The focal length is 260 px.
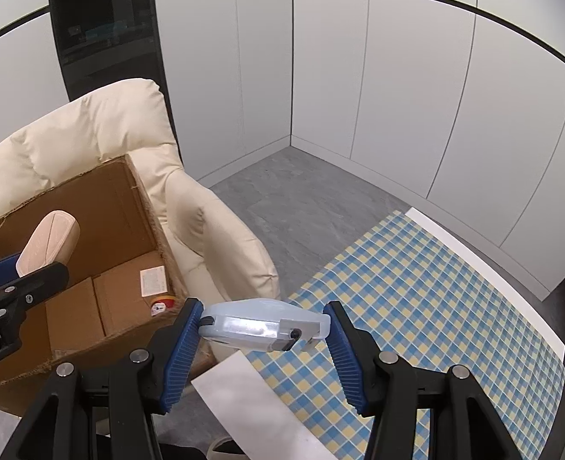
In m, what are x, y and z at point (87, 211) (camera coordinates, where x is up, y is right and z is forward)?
(0.031, -0.307, 0.332)

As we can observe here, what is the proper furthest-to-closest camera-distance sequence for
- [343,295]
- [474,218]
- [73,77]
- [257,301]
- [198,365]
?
[474,218] → [73,77] → [343,295] → [198,365] → [257,301]

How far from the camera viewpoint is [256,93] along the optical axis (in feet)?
3.96

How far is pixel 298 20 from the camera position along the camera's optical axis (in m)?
1.05

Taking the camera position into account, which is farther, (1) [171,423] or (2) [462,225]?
(2) [462,225]

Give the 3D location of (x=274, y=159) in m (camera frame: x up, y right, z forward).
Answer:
(0.417, -0.045, 1.517)

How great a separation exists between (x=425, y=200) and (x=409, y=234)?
2.826ft

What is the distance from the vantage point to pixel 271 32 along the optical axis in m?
1.03

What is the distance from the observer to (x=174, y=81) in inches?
33.47

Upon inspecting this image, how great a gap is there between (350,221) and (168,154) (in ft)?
2.87

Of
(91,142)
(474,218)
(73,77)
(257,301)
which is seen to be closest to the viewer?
(257,301)

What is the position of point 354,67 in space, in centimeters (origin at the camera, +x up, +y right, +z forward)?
(77.4, 35.8, 104.8)

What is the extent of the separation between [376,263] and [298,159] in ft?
3.93

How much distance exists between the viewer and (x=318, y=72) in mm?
1190

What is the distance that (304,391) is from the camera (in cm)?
28.2

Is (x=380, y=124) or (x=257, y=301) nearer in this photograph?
(x=257, y=301)

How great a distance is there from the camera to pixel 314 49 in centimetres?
111.6

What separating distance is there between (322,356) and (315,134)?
1356mm

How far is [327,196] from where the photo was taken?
1287 mm

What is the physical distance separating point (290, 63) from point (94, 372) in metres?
1.54

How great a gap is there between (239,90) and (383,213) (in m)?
0.91

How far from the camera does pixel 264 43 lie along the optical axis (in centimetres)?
104.4
